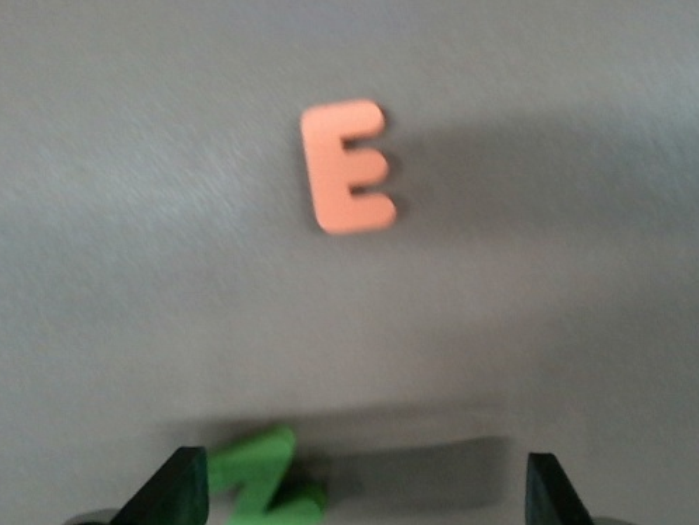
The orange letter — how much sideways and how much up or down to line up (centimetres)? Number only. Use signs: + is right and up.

(-0.6, 9.1)

